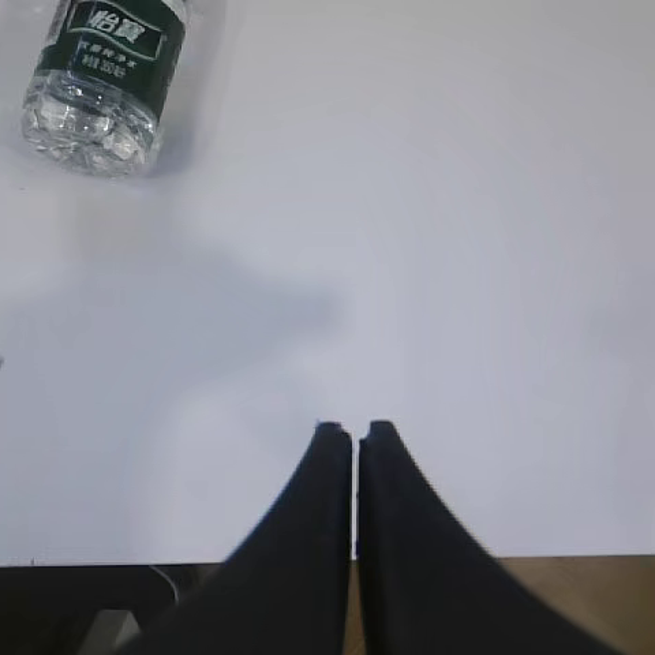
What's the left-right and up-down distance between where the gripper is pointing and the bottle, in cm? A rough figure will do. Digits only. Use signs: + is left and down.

12, -3

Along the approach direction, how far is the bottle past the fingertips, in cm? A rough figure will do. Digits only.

23

